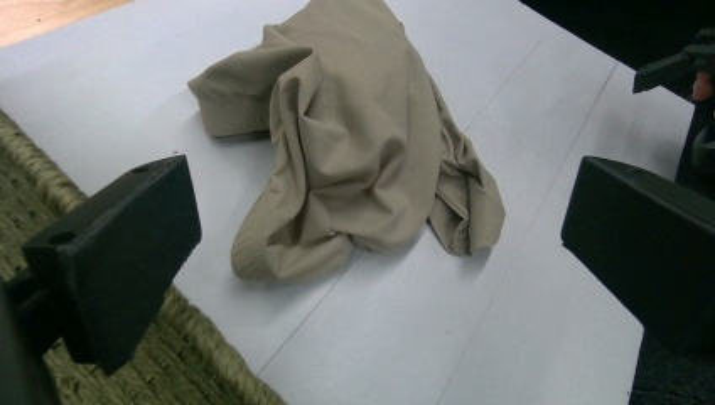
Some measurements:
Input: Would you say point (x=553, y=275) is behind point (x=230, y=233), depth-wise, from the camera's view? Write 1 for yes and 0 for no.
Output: 1
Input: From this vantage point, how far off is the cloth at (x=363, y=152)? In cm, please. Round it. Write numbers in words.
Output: twenty-one centimetres
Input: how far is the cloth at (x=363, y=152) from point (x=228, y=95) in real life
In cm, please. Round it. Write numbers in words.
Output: ten centimetres
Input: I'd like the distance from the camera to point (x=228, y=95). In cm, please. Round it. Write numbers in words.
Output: twenty-four centimetres
